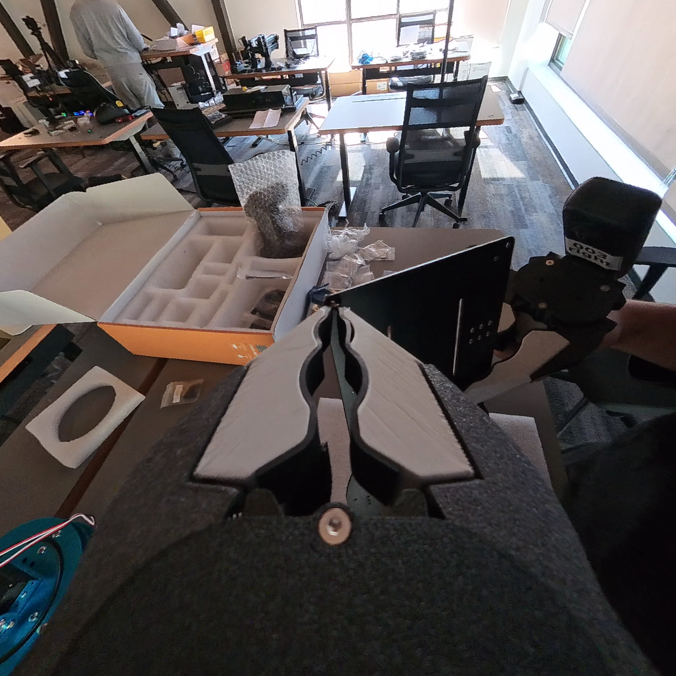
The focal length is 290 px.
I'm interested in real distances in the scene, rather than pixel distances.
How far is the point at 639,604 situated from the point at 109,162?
5.943m

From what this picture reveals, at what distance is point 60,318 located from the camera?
45.9cm

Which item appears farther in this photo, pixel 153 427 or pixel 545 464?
pixel 153 427

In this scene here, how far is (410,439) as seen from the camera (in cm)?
7.1

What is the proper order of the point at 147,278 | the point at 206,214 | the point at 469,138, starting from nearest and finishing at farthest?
1. the point at 147,278
2. the point at 206,214
3. the point at 469,138

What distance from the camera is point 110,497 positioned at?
371mm

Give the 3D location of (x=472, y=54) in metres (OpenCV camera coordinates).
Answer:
(2.127, -4.437, 4.556)

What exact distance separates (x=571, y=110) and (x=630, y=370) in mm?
3855

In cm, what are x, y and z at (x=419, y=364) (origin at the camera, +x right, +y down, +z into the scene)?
(2.7, 0.9, 9.6)

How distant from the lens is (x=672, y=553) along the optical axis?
21.1 cm

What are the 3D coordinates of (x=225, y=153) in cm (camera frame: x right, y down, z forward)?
(-75.6, -124.5, 198.0)

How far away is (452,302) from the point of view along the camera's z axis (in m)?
0.184

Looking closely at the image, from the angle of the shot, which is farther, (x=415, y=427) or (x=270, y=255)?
(x=270, y=255)

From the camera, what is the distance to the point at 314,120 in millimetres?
3964

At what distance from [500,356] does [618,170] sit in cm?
287.2

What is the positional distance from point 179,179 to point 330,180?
1.849 metres

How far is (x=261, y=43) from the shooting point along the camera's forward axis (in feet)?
10.712

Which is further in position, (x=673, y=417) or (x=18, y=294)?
(x=18, y=294)

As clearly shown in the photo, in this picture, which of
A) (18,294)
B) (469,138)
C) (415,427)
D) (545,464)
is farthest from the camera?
(469,138)

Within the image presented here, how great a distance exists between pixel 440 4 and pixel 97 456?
660.2 cm

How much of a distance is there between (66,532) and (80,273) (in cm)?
50.1

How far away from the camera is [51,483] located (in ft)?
1.278

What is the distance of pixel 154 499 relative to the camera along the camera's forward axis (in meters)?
0.059
